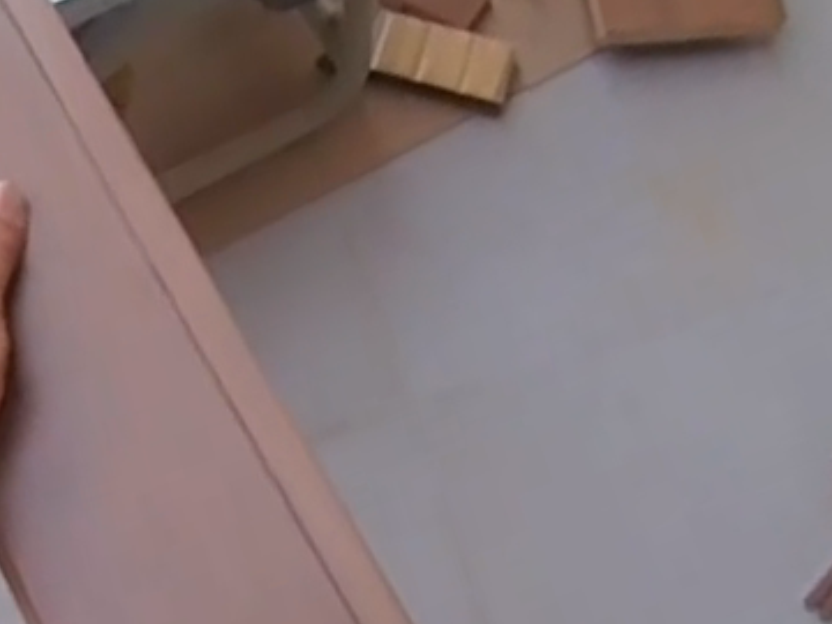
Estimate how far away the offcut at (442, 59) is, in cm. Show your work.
Edges: (374, 39), (514, 78)
Physical size ≈ 9.9 cm
Size in the image = √((514 − 374)² + (78 − 39)²) = 145 px
Focal length ≈ 1340 px
Depth = focal length × physical size ÷ size in the image = 1340 × 9.9 ÷ 145 = 91.5 cm
